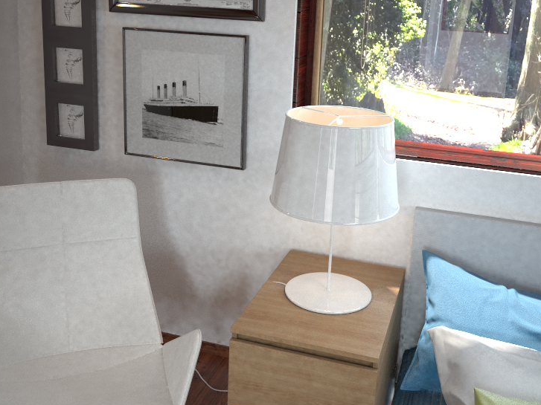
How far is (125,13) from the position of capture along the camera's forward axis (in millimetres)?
2426

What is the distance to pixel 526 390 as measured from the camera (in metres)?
1.75

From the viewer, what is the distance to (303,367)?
188 centimetres

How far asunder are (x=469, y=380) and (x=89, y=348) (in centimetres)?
120

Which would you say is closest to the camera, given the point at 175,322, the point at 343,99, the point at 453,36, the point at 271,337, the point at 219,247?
the point at 271,337

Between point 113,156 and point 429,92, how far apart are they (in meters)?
1.27

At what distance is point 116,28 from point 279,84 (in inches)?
27.1

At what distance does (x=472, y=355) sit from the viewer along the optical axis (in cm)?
187

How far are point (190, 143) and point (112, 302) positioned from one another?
64cm

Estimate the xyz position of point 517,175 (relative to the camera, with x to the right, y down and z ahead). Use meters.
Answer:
(0.82, -0.09, 2.16)

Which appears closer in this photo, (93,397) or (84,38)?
(93,397)

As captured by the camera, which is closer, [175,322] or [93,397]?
[93,397]

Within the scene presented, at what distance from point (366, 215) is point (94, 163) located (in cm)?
129

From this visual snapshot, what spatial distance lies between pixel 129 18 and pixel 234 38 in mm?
454

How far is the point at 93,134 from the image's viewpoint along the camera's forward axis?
8.46 ft

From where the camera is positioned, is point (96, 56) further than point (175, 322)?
No

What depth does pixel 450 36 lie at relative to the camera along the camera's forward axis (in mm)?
2217

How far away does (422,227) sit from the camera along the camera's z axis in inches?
89.6

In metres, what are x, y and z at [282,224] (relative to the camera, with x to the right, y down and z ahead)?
(0.04, 0.08, 2.48)

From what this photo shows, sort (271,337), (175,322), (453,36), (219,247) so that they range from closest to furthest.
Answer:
(271,337), (453,36), (219,247), (175,322)

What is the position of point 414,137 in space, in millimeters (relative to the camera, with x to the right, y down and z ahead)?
(529, -237, 2366)

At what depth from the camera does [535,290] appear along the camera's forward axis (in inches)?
87.3

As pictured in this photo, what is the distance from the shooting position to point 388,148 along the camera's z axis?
1.89 m
